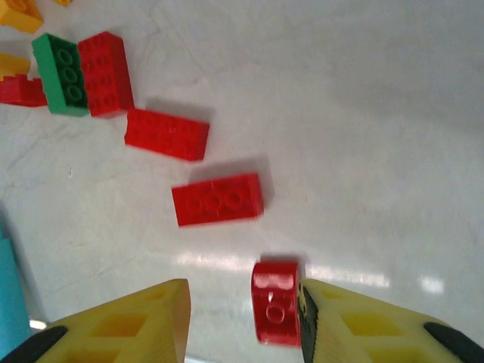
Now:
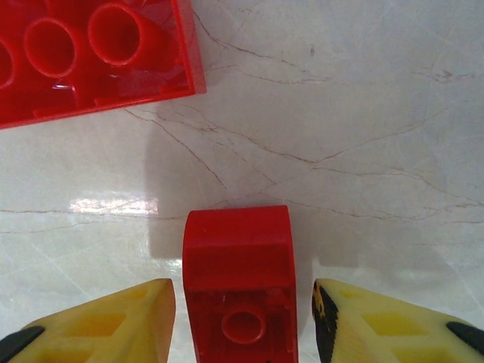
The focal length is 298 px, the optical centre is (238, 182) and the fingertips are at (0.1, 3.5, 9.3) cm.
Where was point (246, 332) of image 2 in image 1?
[276, 317]
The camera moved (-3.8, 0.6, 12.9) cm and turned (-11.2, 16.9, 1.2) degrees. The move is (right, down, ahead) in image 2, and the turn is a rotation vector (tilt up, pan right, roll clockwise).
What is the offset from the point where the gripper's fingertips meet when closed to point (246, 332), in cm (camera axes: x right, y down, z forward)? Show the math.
Same point in image 1: (276, 317)
Lens distortion: small
With the camera's turn undone = (276, 317) rotated by (11.2, -16.9, -1.2) degrees = (190, 252)
Parallax in y = 252 - 332 = -80 px
Pixels from centre = 252 - 182 = 70 px
Depth = (focal length * move down - pixels from centre * move ahead) / parallax = (298 * 0.6 - 70 * 12.9) / (-80) = (178.8 - 903) / (-80) = -724.2 / (-80) = 9.1 cm
Right of the camera = (x - centre x) * depth / focal length = (246 - 238) * 9.1 / 298 = 0.2 cm
Down from the camera = (y - centre y) * depth / focal length = (332 - 182) * 9.1 / 298 = 4.6 cm
From the fingertips = (right, down, depth) - fingertips = (0.2, 4.6, 9.1) - (0.1, 3.5, 9.3) = (0.1, 1.1, -0.2) cm
Between the fingers? yes
